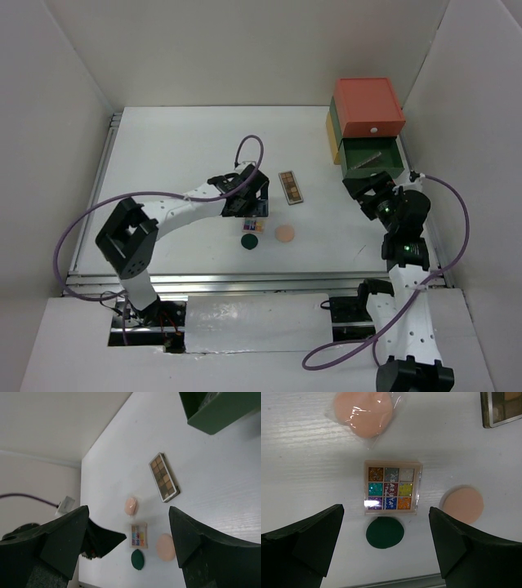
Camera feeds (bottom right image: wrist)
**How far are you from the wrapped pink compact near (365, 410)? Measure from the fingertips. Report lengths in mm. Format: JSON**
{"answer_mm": 102}

